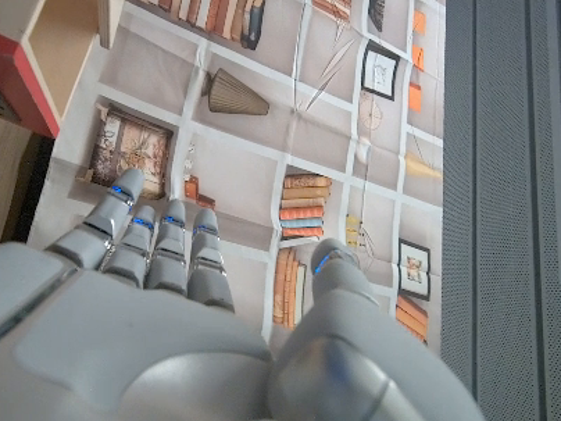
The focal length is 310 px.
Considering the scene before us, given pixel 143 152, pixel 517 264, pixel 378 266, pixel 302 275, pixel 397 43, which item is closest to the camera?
pixel 143 152

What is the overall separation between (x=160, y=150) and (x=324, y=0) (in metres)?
0.491

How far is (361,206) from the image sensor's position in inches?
27.63

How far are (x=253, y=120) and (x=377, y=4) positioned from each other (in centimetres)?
44.3

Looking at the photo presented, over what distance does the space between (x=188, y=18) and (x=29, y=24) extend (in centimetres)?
48.0

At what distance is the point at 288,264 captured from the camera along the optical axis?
582mm

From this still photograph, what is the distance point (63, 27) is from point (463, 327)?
5.024 feet

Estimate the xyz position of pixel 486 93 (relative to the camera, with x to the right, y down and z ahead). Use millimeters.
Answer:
(873, -469, 1571)

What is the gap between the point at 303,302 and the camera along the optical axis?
1.925 feet

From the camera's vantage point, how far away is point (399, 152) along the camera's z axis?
0.773m

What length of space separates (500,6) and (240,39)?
1561 millimetres

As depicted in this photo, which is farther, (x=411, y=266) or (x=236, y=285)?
(x=411, y=266)

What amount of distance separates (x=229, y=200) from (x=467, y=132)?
1.417m

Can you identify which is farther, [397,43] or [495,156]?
[495,156]

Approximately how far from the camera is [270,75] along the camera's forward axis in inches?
24.43

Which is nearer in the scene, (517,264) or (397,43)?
(397,43)

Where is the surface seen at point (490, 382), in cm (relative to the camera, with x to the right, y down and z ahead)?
(74.3, 58.3, 129.5)

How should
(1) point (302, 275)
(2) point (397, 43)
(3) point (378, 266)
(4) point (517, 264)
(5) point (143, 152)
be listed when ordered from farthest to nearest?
(4) point (517, 264) → (2) point (397, 43) → (3) point (378, 266) → (1) point (302, 275) → (5) point (143, 152)

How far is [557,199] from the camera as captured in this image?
1286 mm

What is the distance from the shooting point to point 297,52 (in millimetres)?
662

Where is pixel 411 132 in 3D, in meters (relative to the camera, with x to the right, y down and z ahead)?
(0.294, -0.167, 0.801)

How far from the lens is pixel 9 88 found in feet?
0.495

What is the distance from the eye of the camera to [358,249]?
681 mm
